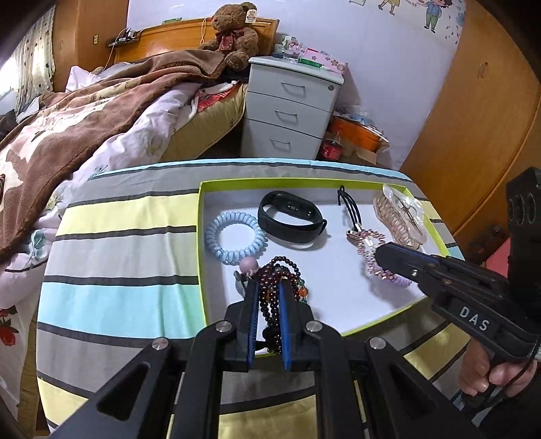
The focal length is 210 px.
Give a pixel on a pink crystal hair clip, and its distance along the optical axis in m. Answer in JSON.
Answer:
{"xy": [366, 244], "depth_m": 0.168}

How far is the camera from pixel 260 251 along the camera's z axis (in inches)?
7.18

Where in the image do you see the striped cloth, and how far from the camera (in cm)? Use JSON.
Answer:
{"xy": [128, 256], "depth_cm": 15.7}

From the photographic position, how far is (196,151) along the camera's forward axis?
0.68 meters

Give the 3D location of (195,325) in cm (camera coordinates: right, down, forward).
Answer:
(-5.3, 6.8, 13.6)

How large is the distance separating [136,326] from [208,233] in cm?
10.1

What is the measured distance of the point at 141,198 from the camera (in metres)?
0.20

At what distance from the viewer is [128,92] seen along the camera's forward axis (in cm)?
53.8

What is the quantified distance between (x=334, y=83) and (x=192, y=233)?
82.6 centimetres

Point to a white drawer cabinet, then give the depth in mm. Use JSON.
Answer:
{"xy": [290, 107], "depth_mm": 785}

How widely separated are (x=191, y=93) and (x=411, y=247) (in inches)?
31.65

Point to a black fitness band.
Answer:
(290,220)

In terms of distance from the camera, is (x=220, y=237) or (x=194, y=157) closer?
(x=220, y=237)

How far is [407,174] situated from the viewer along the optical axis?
1.09m

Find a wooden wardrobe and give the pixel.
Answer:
(473, 119)

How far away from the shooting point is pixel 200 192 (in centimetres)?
17.3

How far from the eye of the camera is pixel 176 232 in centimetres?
18.1

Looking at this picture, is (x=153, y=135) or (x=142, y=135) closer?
(x=142, y=135)

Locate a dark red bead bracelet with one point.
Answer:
(274, 304)

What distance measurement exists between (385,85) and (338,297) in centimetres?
134.5

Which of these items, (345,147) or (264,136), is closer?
(264,136)

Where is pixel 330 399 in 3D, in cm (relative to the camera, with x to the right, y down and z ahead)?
(1.8, 4.7, 4.2)

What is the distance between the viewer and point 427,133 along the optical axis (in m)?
0.87
